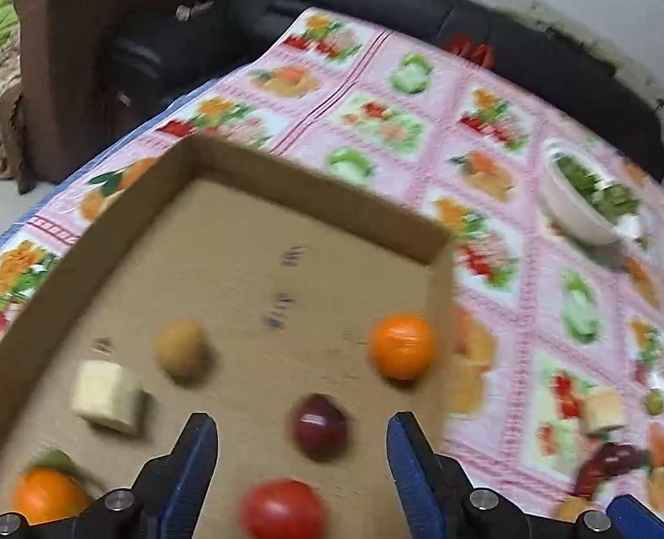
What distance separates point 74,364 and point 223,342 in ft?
0.274

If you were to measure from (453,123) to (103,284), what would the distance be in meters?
0.420

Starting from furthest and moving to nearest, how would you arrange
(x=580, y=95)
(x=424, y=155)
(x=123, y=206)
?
(x=580, y=95) → (x=424, y=155) → (x=123, y=206)

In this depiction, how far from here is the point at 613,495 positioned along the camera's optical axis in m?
0.209

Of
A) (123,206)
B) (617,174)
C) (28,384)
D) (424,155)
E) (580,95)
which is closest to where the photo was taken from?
(28,384)

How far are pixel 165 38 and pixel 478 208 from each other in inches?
47.45

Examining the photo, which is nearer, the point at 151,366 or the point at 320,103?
the point at 151,366

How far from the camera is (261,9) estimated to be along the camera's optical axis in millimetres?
1281

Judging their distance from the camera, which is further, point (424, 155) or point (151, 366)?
point (424, 155)

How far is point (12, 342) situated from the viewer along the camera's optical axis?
144mm

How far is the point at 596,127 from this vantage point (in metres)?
1.242

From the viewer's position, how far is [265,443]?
179 mm

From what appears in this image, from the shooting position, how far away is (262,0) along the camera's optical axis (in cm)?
127.1

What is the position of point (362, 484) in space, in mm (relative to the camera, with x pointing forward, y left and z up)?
(179, -17, -105)

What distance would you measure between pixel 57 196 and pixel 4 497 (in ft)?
0.702

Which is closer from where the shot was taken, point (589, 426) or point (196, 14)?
point (589, 426)

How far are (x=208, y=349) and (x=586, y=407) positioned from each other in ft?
0.862

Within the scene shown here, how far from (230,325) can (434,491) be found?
161 millimetres

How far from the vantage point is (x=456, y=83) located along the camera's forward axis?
18.93 inches

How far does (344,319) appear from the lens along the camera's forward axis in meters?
0.242

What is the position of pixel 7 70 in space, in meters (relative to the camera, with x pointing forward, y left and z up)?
(1.094, 1.278, 0.875)

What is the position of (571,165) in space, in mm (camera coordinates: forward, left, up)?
(393, -273, 125)

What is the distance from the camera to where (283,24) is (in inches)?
50.33
